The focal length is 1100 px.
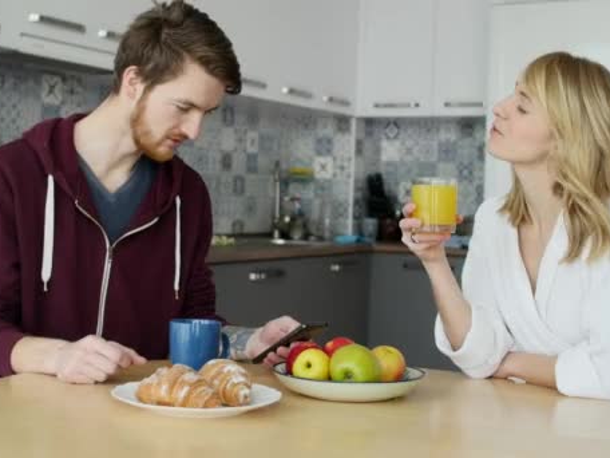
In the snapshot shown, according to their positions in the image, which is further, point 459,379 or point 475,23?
point 475,23

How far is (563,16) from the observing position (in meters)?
4.78

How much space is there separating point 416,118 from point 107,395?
14.1ft

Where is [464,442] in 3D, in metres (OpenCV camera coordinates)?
(0.20, 0.26, 1.34)

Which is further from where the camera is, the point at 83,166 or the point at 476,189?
the point at 476,189

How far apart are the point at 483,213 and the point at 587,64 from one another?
1.18 ft

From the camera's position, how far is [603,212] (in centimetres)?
199

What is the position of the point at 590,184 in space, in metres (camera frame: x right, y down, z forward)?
(0.54, -0.08, 2.05)

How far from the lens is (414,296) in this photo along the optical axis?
504 centimetres

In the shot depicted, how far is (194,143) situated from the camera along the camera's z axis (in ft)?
15.9

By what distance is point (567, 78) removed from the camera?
81.9 inches

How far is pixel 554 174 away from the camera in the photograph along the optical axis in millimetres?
2100

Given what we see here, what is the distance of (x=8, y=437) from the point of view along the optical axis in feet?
4.16

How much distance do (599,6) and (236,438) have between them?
3.86 m

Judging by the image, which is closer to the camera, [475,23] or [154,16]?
[154,16]

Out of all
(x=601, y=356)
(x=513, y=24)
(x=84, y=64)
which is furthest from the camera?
(x=513, y=24)

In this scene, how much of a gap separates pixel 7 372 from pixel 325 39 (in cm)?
364

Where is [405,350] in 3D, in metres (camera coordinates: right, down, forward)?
(0.47, 0.56, 5.09)

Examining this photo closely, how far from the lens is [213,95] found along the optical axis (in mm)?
2032

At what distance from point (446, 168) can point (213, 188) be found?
51.2 inches

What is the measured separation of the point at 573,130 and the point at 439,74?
10.8 ft

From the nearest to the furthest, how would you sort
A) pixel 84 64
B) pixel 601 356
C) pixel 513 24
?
pixel 601 356
pixel 84 64
pixel 513 24

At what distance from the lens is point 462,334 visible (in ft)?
6.38
